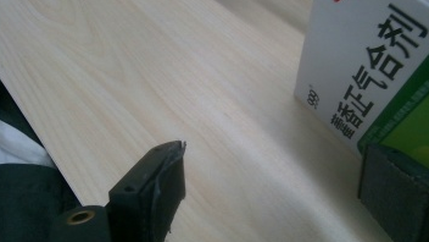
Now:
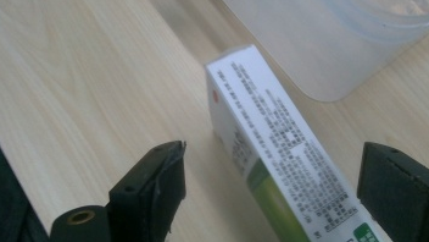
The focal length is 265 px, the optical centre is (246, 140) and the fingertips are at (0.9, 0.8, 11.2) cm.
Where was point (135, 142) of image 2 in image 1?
[201, 120]
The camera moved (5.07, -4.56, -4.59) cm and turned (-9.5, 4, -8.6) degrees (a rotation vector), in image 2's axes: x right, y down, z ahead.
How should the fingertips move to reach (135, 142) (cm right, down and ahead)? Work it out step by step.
Match in image 1: (201, 120)
Lens distortion: small
Without the rotation = (201, 120) rotated by (9.5, -4, 8.6) degrees = (187, 66)
Parallax in y = 66 - 142 = -76 px
Pixels from centre = 66 - 140 = -74 px
Depth = (focal length * move down - pixels from centre * move ahead) / parallax = (265 * (-4.56) - (-74) * (-4.59)) / (-76) = (-1208.4 - 339.66) / (-76) = -1548.06 / (-76) = 20.4 cm
Right of the camera = (x - centre x) * depth / focal length = (135 - 246) * 20.4 / 265 = -8.5 cm
Down from the camera = (y - centre y) * depth / focal length = (142 - 140) * 20.4 / 265 = 0.2 cm
From the fingertips = (right, down, depth) - fingertips = (-8.5, 0.2, 20.4) - (0.9, 0.8, 11.2) = (-9.4, -0.6, 9.2) cm
Is that point where the fingertips would close? no
